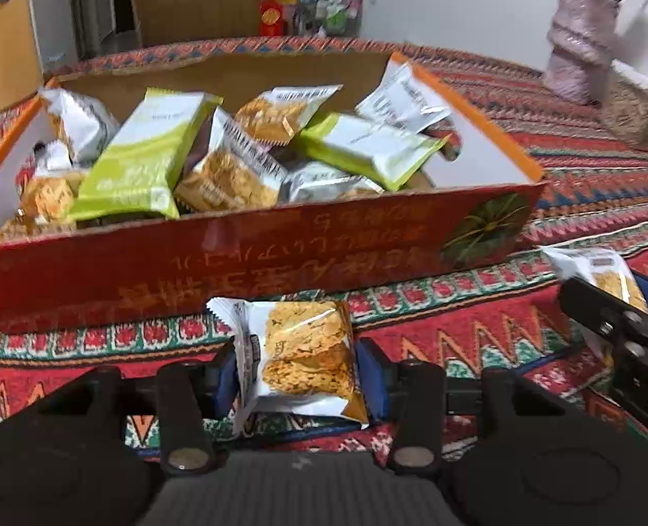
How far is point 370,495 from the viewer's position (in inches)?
2.04

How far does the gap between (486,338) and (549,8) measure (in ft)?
3.18

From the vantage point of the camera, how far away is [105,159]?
6.36 inches

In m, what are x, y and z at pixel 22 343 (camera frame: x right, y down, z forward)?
(-0.165, 0.046, 0.162)

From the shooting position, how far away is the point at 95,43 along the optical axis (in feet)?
9.58

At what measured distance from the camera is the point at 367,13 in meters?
1.68

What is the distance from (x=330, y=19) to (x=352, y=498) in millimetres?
2037

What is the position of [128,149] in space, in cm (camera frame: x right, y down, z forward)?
(-9.6, -5.6, 16.8)

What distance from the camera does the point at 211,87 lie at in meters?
0.32

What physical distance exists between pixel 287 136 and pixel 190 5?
0.97 m

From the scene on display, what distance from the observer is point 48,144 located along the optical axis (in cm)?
23.0

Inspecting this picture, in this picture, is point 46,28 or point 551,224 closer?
point 551,224

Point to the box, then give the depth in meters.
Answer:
(227, 263), 0.168 meters

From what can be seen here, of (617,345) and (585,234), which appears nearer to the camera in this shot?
(617,345)

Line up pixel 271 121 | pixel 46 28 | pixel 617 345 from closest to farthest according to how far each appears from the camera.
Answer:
pixel 617 345
pixel 271 121
pixel 46 28

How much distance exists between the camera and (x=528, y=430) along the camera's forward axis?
0.06 meters

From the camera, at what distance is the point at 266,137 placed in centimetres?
24.7

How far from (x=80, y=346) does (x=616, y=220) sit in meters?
0.46
